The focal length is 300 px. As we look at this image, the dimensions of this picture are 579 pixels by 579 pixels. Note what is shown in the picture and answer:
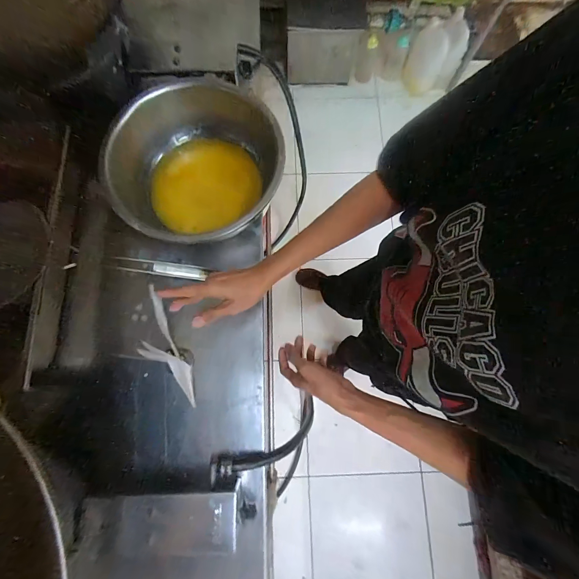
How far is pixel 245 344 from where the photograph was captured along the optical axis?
65.2 cm

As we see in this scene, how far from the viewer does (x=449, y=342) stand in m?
0.28

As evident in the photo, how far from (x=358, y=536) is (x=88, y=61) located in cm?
186.5

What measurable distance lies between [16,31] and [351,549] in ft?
6.33

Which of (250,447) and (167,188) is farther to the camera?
(167,188)

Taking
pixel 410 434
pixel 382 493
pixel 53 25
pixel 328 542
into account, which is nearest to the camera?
pixel 410 434

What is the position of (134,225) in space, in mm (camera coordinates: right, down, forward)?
(-280, -116, 536)

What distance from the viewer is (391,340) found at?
1.314 feet

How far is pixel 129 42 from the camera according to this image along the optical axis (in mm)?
645

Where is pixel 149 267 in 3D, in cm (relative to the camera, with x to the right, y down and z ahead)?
(-29.3, -4.7, 62.5)

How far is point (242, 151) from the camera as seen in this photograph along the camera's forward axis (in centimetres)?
69.2

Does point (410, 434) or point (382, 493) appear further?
point (382, 493)

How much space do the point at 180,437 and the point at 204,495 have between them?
4.99 inches

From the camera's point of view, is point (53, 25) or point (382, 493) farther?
point (382, 493)

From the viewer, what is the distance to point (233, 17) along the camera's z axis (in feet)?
2.28

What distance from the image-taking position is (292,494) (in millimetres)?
1309

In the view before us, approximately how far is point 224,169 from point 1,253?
44.5cm

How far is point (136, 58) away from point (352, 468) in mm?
1653

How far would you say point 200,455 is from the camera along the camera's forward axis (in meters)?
0.56

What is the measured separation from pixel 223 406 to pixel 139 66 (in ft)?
2.55

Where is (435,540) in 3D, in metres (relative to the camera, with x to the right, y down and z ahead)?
(0.660, 1.131, 1.343)

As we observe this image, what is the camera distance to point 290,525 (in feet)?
4.20

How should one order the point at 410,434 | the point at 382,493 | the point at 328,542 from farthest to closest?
1. the point at 382,493
2. the point at 328,542
3. the point at 410,434
